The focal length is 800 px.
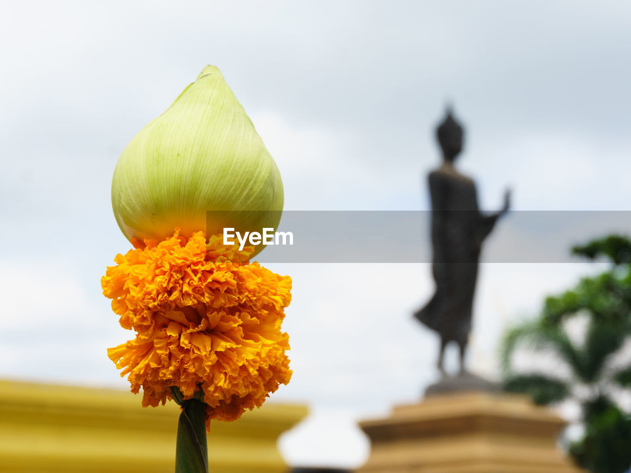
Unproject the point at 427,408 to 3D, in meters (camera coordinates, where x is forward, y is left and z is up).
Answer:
(5.64, -0.79, -1.21)

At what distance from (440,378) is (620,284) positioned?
4.23 m

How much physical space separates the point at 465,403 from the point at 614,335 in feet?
23.9

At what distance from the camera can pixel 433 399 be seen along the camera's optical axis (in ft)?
18.7

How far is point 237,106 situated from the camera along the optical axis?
4.92 ft

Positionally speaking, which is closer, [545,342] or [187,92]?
[187,92]

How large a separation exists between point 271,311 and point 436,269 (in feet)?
15.6

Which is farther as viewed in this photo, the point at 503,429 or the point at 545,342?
the point at 545,342

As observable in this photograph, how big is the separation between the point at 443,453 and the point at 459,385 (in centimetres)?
51

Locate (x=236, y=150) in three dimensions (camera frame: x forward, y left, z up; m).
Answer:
(1.41, 0.14, 0.15)

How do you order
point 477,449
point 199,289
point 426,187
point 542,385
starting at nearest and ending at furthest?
point 199,289 → point 477,449 → point 426,187 → point 542,385

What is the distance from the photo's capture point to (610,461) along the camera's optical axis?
38.0 feet

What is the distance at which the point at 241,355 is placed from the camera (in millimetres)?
1384

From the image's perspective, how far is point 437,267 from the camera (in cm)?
608

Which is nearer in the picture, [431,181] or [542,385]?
[431,181]

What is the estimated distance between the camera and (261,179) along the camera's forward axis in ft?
4.70

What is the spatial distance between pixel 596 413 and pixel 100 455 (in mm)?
10113

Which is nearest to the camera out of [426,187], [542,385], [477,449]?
[477,449]

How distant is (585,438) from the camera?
12224 mm

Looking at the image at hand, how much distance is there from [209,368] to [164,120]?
46 centimetres

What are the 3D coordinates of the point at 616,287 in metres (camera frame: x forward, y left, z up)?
(9.24, -3.46, -0.59)

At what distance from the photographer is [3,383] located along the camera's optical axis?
11.8 feet

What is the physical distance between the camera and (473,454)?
17.1 feet
